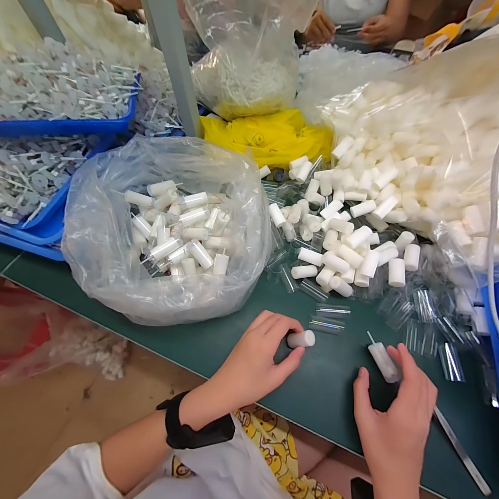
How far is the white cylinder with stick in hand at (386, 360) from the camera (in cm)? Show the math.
Edges: (367, 331), (399, 382)
Actual span ≈ 8.6 cm
Span in pixels = √((399 − 367)² + (382 − 331)²) = 60 px
Focal length ≈ 220 px
Depth = focal length × actual span / span in pixels = 220 × 8.6 / 60 = 31.5 cm
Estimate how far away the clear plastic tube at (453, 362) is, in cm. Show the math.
Edges: (444, 342), (456, 381)
Actual span ≈ 5.9 cm
Span in pixels = √((456 − 444)² + (381 − 342)²) = 41 px
Depth = focal length × actual span / span in pixels = 220 × 5.9 / 41 = 31.7 cm
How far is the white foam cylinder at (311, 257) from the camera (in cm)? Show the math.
Edges: (298, 253), (322, 262)
Actual span ≈ 4.3 cm
Span in pixels = √((322 − 298)² + (262 − 253)²) = 26 px
Depth = focal length × actual span / span in pixels = 220 × 4.3 / 26 = 36.4 cm
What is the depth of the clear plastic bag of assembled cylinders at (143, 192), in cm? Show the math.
Edges: (61, 238), (272, 238)
Actual span ≈ 33.5 cm
Span in pixels = 272 − 61 = 211 px
Depth = focal length × actual span / span in pixels = 220 × 33.5 / 211 = 34.9 cm
